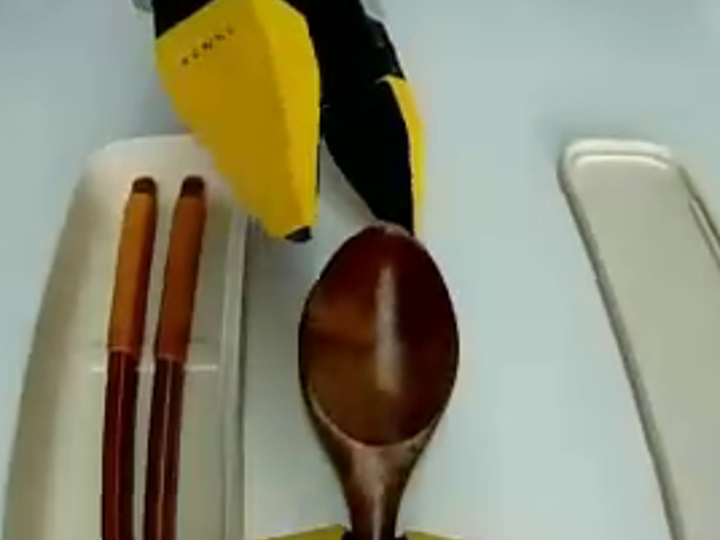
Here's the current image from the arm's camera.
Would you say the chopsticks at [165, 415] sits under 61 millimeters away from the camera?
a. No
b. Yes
a. No

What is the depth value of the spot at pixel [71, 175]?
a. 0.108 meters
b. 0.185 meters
b. 0.185 meters

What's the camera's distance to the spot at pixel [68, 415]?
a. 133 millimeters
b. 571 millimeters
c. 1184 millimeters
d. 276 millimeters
a. 133 millimeters

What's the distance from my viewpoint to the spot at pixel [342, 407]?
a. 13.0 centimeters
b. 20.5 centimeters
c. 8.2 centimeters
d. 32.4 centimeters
a. 13.0 centimeters

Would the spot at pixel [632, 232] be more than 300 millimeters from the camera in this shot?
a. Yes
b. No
b. No

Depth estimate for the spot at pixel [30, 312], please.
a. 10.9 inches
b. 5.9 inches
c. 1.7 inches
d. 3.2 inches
b. 5.9 inches

